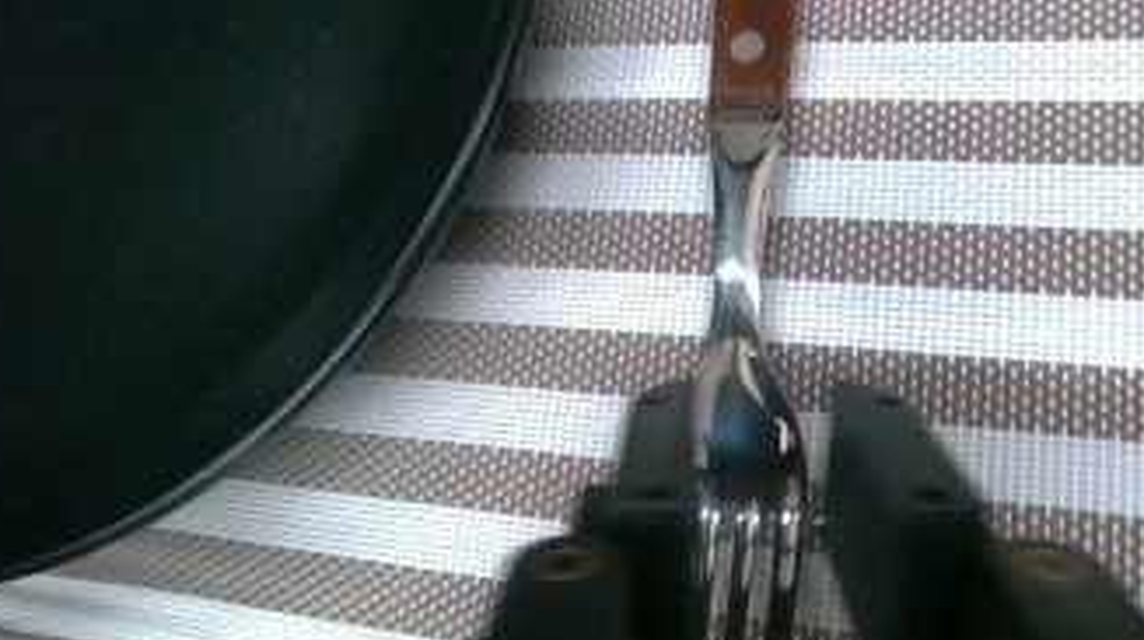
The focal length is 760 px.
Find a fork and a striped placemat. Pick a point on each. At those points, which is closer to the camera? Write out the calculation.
Fork: pixel (746, 435), depth ≈ 9.9 cm
Striped placemat: pixel (1058, 236), depth ≈ 12.3 cm
Compare the depths: 9.9 < 12.3
Answer: fork
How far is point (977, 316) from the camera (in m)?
0.123
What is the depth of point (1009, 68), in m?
0.129
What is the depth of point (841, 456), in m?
0.090
